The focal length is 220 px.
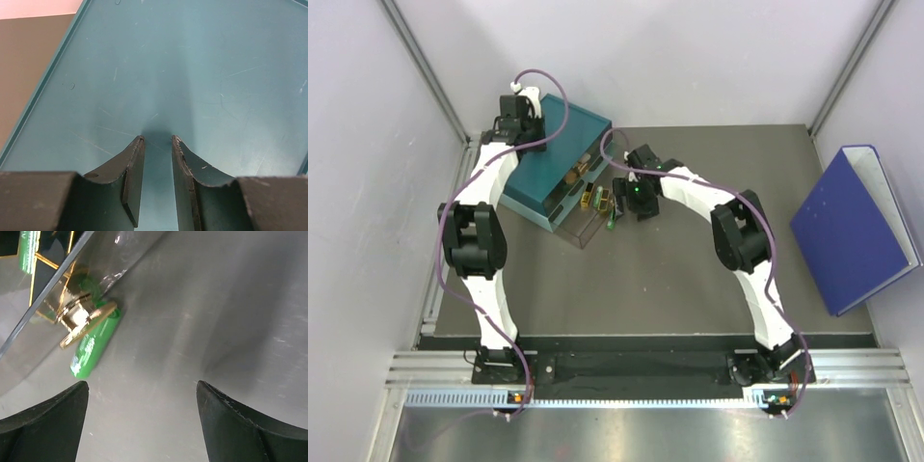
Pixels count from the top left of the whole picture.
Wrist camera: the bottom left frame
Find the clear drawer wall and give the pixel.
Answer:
[53, 281]

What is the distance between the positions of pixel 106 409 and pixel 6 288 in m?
0.140

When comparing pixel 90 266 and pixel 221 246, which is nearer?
pixel 221 246

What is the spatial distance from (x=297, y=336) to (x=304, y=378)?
0.093ft

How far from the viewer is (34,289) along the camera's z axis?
0.464 ft

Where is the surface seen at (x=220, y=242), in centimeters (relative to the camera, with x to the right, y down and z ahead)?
(3.5, -5.5, 11.8)

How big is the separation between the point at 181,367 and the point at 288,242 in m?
0.094

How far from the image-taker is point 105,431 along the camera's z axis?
22.2 cm

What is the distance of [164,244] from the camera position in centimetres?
12.8

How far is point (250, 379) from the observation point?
0.145m

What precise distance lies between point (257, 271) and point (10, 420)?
0.134 meters

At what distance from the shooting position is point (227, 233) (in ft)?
0.379

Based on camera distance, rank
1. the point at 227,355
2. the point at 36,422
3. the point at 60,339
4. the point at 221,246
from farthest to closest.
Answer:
the point at 60,339 → the point at 227,355 → the point at 221,246 → the point at 36,422

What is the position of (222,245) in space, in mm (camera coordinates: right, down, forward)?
(36, -54, 119)

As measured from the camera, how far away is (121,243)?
135mm

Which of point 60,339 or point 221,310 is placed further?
point 60,339

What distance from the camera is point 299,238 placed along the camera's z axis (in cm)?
10.7

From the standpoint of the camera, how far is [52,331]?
0.187m
